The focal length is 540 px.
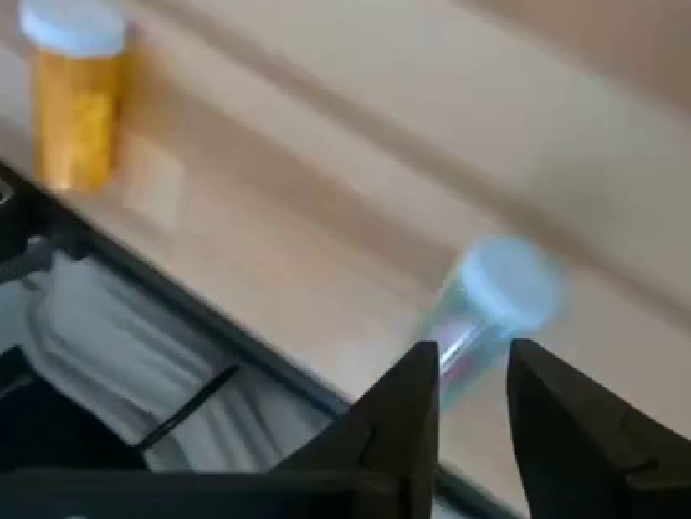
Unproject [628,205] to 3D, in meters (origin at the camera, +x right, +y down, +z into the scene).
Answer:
(0.069, -0.013, 0.125)

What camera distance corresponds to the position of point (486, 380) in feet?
0.567

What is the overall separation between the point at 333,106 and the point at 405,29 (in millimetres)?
31

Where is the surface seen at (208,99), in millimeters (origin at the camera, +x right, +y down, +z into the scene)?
(-41, -49, 176)

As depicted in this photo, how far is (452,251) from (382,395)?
0.087 meters

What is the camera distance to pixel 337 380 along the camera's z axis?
211 mm

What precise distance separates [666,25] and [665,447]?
89 mm

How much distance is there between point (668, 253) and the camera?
0.125m

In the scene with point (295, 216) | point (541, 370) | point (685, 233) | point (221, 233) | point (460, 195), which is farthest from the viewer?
point (221, 233)

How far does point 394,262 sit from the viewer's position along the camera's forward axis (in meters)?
0.170

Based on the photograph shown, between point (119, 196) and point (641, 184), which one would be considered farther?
point (119, 196)

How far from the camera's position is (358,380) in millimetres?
205

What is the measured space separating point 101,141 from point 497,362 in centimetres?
15.5

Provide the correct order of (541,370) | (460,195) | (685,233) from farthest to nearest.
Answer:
1. (460,195)
2. (685,233)
3. (541,370)

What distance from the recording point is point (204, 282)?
22.1 centimetres

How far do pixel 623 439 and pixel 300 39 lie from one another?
128 millimetres

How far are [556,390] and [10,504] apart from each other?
0.221 feet

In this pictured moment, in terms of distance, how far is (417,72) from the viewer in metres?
0.137

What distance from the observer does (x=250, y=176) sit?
183mm

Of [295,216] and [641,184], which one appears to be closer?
[641,184]

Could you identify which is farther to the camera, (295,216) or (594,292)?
(295,216)

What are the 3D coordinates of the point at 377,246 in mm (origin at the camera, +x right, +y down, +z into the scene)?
(10, -4, 170)

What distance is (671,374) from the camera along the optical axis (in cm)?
13.9
